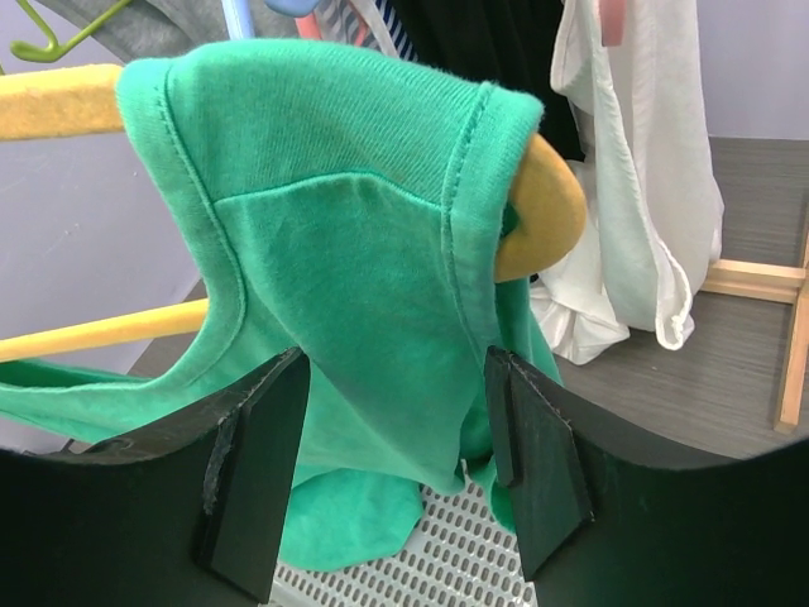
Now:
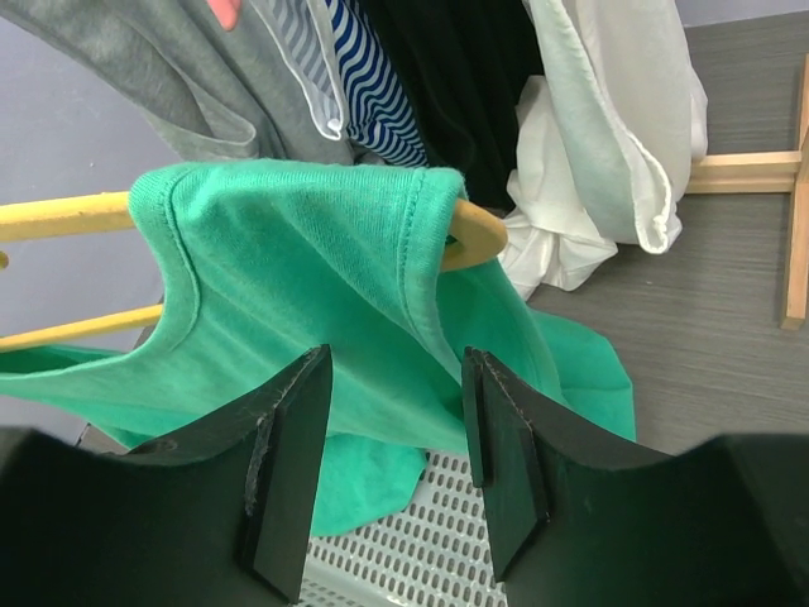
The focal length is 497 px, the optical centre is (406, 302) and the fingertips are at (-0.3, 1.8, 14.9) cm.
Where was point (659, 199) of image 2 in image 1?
[678, 300]
